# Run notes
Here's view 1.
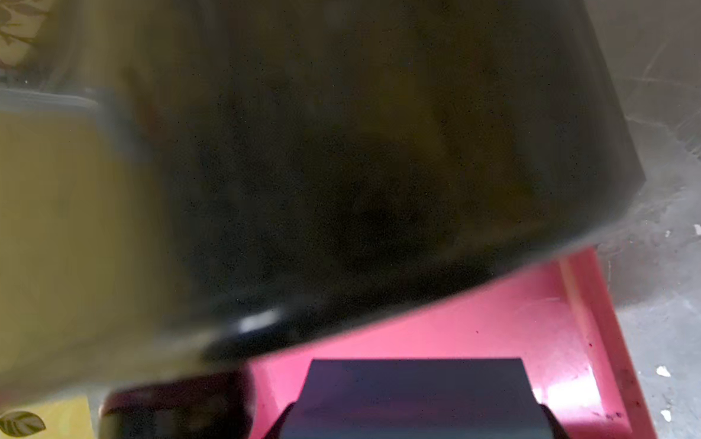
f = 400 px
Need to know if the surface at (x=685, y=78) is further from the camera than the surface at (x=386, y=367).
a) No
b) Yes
b
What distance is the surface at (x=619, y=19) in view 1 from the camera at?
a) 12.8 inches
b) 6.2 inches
b
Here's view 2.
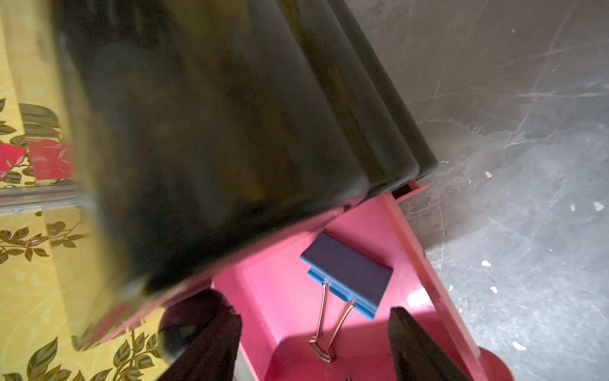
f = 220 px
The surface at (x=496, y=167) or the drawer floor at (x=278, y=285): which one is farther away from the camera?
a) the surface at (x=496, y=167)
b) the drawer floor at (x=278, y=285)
b
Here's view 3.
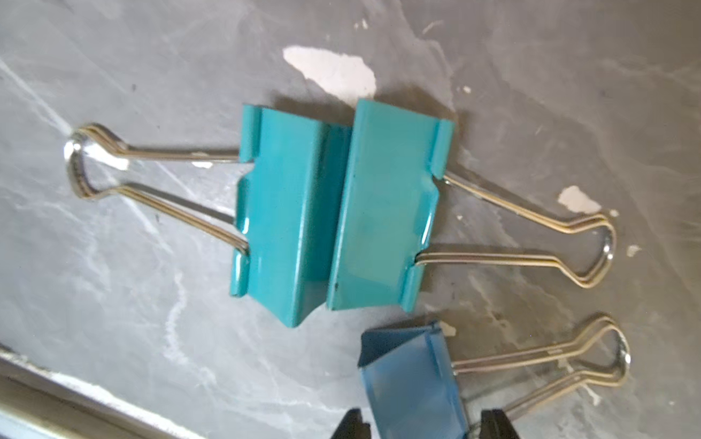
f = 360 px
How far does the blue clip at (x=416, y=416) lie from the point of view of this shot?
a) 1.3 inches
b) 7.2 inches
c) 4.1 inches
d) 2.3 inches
c
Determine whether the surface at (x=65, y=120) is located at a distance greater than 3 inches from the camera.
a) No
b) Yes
b
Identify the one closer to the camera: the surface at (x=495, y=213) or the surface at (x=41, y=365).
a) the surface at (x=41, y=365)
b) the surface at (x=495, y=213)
b
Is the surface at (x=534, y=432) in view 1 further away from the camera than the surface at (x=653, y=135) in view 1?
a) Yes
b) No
b
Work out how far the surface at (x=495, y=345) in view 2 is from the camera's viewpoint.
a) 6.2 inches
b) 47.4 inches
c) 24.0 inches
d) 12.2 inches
a
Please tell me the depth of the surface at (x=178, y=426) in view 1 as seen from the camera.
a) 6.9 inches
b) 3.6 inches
b
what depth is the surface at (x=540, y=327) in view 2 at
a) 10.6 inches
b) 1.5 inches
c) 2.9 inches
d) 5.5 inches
d
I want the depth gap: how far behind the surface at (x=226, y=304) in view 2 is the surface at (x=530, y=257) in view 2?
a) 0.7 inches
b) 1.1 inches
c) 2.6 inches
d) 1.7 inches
d
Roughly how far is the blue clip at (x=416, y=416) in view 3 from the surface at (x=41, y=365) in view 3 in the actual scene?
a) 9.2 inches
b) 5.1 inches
b
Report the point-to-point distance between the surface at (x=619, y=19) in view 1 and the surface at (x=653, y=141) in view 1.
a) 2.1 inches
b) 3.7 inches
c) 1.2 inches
a
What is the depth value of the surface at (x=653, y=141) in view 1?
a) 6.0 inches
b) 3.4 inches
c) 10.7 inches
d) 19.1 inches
a
